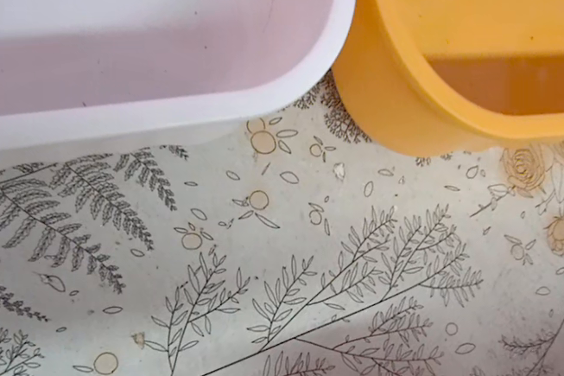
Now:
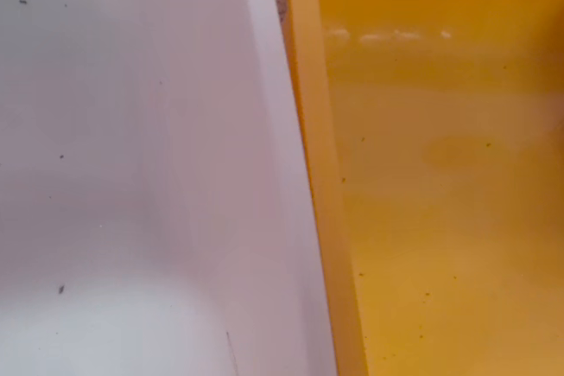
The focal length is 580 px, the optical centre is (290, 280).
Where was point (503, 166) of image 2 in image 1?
out of view
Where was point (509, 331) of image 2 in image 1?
out of view
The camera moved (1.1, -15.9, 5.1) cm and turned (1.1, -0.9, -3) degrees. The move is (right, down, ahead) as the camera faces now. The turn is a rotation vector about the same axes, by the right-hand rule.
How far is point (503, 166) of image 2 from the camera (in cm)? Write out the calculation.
Match in image 1: out of view, so can't triangulate
Depth ≈ 24.6 cm
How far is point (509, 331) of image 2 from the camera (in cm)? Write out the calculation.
Match in image 1: out of view, so can't triangulate
Depth ≈ 23.9 cm
